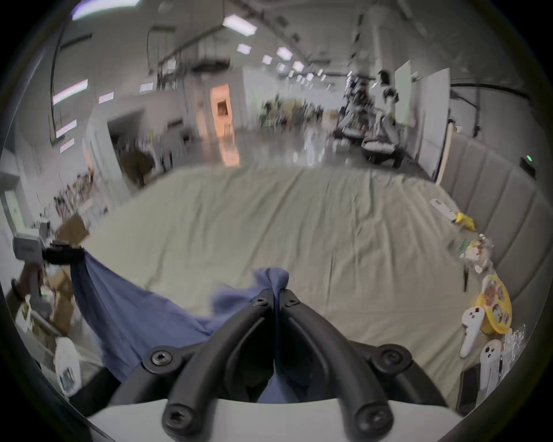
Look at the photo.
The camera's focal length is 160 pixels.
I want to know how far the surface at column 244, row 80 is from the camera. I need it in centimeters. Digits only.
503.8
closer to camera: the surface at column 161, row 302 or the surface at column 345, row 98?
surface at column 161, row 302
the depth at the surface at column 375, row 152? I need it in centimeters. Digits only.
205.3
